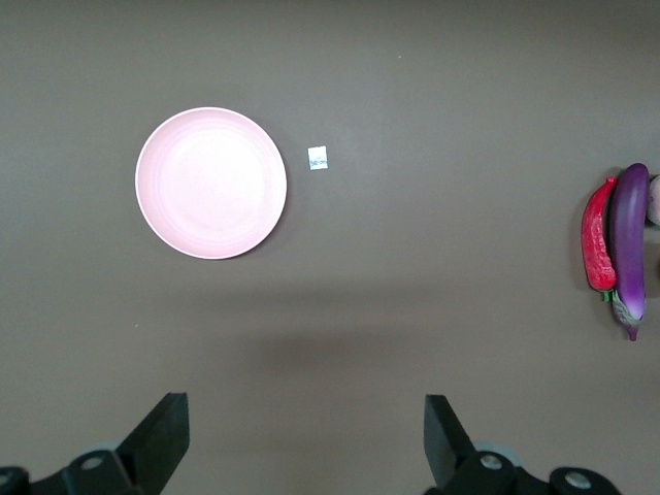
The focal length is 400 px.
Looking at the picture, what's the actual width of the pink plate?
19.7 centimeters.
Give an estimate of the distance between the small pale scrap located at <317, 154> and the pink plate located at <209, 172>.
14.8 centimeters.
Estimate the real-world distance between the long glossy purple eggplant located at <626, 210> and the red chili located at <601, 275>.
9.3 centimeters.
